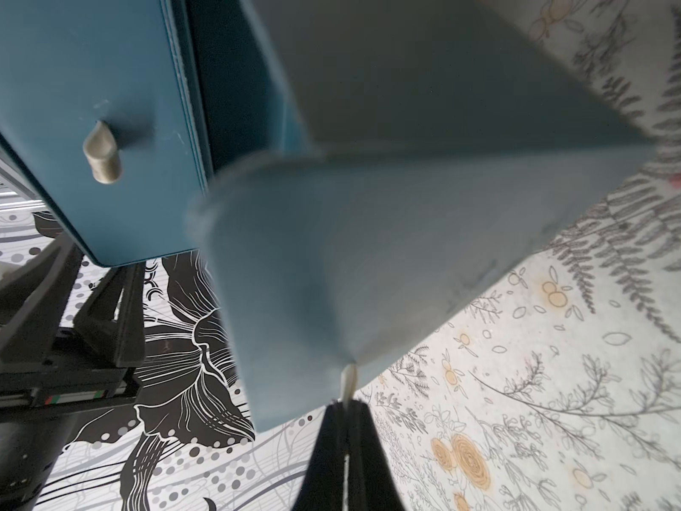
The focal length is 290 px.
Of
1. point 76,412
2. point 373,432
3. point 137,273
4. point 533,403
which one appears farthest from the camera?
point 137,273

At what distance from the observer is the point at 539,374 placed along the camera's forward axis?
16.4 cm

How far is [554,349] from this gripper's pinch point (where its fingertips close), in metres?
0.129

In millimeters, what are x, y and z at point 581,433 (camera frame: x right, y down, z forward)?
(128, 88, 149)

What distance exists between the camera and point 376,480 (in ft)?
0.204

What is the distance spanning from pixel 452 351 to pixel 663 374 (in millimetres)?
124

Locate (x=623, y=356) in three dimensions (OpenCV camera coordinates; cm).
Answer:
(12.8, 4.2, 12.6)

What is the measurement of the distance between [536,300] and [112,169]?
0.221 meters

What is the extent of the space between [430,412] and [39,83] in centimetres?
33.0

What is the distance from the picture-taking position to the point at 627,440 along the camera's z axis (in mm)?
130

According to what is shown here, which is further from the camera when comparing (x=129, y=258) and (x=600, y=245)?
(x=129, y=258)

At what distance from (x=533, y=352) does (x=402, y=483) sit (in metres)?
0.295

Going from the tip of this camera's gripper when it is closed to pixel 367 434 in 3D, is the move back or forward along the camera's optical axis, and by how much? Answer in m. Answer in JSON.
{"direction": "back", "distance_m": 0.018}

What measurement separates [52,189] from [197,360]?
1.592ft

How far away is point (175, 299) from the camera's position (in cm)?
57.1

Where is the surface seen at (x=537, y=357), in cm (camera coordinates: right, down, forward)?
(11.5, 5.6, 16.3)

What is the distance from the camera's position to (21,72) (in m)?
0.109

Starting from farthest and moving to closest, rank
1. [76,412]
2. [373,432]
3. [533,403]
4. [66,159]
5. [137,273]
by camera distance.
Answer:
1. [137,273]
2. [76,412]
3. [533,403]
4. [66,159]
5. [373,432]

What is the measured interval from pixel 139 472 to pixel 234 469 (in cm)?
15.4

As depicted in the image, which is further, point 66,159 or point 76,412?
point 76,412

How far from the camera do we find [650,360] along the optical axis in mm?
117

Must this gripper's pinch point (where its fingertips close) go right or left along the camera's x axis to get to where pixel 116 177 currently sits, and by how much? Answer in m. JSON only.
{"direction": "left", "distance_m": 0.104}

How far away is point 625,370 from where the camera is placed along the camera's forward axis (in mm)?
126

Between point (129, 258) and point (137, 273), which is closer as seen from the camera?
point (129, 258)

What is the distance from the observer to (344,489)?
0.067 m

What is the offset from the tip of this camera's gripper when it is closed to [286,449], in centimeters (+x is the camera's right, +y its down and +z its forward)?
(-11.0, 31.0, 47.6)

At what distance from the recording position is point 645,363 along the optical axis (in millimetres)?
119
